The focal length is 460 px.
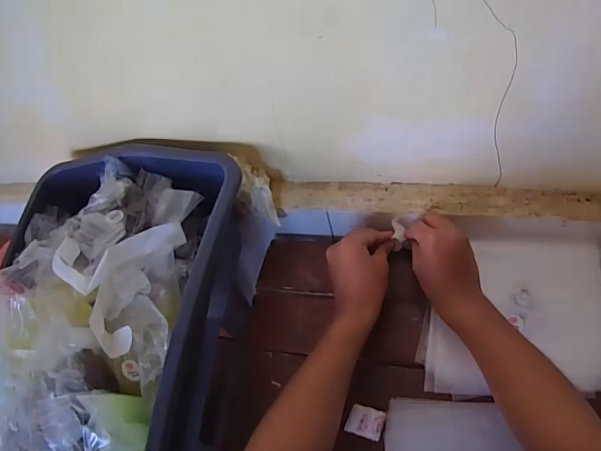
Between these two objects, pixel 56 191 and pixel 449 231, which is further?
pixel 56 191

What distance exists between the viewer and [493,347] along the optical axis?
391mm

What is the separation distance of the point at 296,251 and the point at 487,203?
25.9cm

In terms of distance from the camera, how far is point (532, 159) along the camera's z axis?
0.477m

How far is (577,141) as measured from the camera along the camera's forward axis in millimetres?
429

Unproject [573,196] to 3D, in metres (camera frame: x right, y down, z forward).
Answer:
(0.340, -0.039, 0.496)

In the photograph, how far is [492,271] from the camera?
50.0 centimetres

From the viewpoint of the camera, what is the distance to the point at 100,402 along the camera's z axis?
392 mm

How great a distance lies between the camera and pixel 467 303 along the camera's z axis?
16.93 inches

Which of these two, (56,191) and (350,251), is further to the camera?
(56,191)

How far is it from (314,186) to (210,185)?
0.449 ft

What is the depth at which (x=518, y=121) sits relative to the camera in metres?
0.435

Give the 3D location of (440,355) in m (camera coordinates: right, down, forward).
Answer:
(0.154, 0.147, 0.479)

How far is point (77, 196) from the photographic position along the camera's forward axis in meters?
0.605

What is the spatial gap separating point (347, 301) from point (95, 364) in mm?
282

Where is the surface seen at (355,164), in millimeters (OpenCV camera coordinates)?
(68, -76, 565)

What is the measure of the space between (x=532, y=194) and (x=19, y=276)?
2.208 ft

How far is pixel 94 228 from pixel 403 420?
431 mm

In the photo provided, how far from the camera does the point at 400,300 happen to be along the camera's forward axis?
0.552m

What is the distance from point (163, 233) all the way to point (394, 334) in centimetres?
29.4
